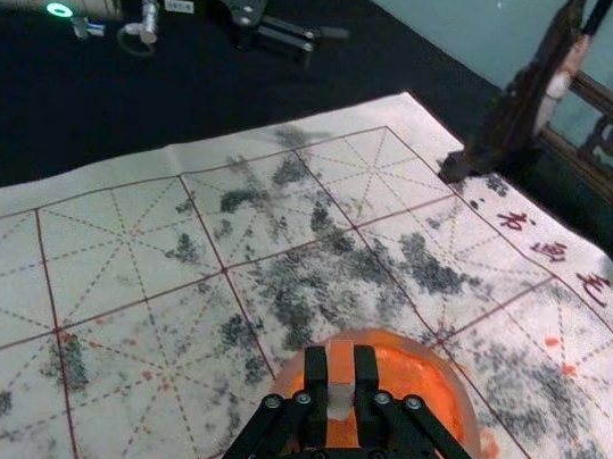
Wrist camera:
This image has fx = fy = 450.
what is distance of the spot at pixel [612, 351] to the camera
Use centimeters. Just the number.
25.9
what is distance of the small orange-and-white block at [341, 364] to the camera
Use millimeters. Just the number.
157
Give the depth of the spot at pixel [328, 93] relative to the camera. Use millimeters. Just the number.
438
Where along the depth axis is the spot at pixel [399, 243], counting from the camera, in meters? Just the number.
0.314
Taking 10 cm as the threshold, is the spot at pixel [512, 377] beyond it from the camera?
Yes.
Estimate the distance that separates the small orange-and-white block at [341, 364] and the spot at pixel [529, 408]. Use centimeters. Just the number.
14.5
